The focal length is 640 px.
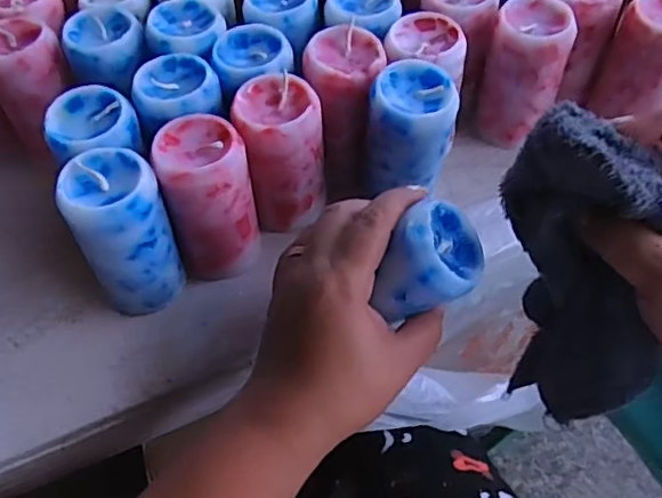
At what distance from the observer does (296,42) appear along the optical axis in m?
0.410

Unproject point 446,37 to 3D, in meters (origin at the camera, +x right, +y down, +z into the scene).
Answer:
(0.072, -0.132, 0.400)

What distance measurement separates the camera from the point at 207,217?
0.357 metres

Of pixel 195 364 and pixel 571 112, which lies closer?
pixel 571 112

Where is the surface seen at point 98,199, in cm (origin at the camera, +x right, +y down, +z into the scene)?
(-11.9, -2.5, 32.8)

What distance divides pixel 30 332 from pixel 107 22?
0.666ft

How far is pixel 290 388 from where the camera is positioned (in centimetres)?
28.7

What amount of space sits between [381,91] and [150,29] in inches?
6.13

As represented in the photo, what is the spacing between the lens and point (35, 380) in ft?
1.204

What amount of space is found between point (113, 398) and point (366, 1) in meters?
0.295

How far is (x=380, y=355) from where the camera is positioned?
296mm

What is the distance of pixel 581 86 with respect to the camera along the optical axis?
18.05 inches

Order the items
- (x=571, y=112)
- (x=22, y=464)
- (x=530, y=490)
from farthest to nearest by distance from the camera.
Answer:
(x=530, y=490)
(x=22, y=464)
(x=571, y=112)

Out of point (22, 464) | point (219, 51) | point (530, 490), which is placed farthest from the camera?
point (530, 490)

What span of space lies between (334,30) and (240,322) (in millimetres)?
189

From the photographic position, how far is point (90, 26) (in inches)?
16.32

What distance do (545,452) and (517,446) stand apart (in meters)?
0.047

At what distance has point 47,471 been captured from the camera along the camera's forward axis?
0.362m

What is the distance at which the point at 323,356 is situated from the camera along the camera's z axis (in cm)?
28.7

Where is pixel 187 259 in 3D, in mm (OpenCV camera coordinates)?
(-88, 7, 393)

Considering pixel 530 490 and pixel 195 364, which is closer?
pixel 195 364

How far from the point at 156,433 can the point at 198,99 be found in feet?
0.646

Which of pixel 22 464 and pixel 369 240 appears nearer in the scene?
pixel 369 240
